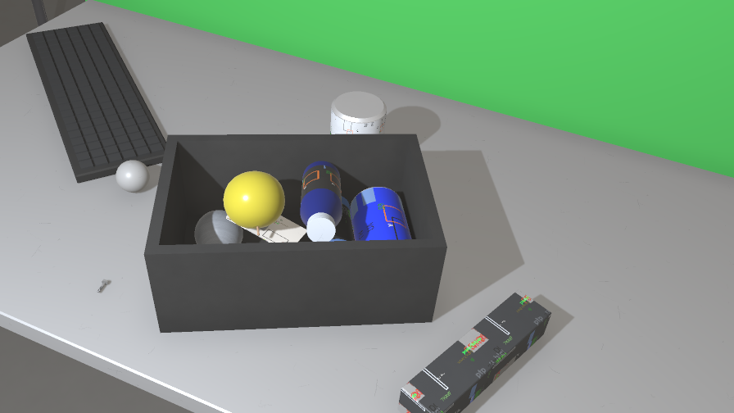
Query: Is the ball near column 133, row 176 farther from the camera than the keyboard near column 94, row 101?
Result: nope
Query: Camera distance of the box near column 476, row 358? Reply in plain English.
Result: From the viewpoint of this photo, the box near column 476, row 358 is 27.1 in away.
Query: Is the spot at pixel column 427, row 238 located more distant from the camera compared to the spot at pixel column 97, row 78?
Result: nope
